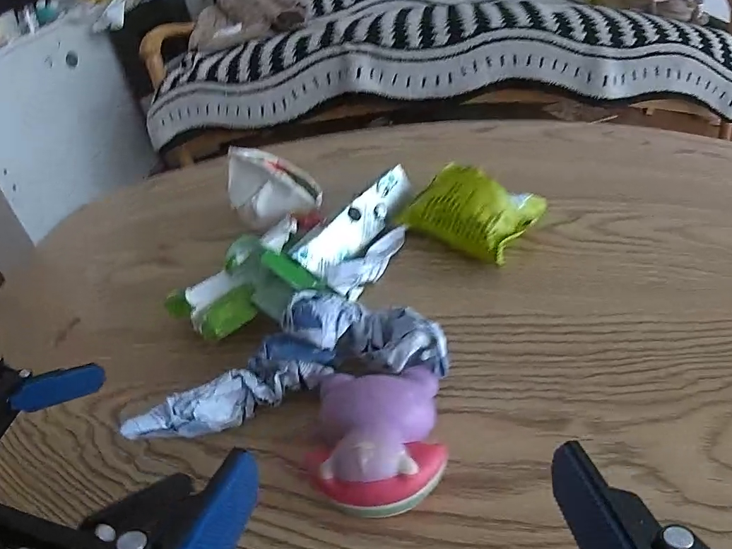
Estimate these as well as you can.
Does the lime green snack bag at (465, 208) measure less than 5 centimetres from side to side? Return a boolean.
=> False
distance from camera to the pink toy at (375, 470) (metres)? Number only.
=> 0.167
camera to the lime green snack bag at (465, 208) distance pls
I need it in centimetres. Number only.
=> 27.7
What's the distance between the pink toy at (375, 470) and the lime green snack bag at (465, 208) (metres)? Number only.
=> 0.184
